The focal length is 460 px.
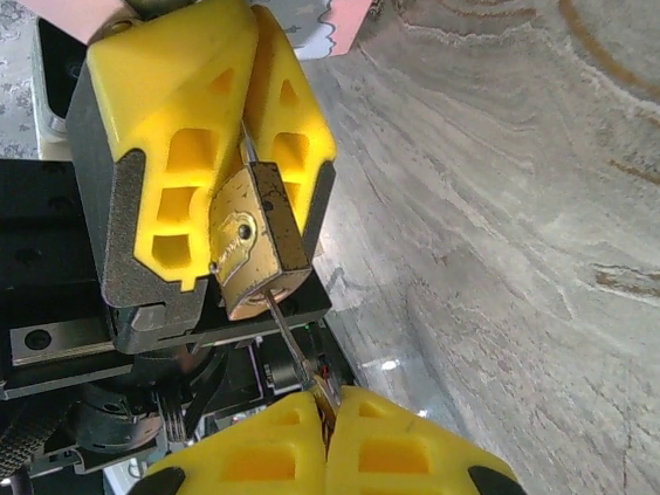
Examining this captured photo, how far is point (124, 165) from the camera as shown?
8.9 cm

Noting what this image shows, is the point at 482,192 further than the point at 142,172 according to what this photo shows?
Yes

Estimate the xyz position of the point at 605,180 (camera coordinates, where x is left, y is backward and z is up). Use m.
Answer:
(-0.047, -0.079, 0.011)

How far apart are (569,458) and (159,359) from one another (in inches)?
4.61

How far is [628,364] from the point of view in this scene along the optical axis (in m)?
0.084

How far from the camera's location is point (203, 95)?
9.0cm

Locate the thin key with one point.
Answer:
(296, 343)

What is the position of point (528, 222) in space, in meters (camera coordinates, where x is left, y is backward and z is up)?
(-0.044, -0.103, 0.006)

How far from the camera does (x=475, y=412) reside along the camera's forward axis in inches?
6.21

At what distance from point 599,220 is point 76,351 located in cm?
12.7

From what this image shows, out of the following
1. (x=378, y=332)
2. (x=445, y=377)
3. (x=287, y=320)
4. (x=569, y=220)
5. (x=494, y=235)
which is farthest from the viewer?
(x=378, y=332)

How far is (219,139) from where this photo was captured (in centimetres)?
9.7

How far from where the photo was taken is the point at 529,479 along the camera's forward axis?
0.132 m

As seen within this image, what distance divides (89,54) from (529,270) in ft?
0.363

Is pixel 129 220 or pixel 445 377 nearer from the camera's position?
pixel 129 220

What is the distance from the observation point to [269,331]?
14.8 cm

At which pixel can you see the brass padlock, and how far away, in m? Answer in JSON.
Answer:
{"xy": [252, 243], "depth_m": 0.095}

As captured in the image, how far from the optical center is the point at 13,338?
11.4 centimetres

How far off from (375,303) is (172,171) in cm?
17.7
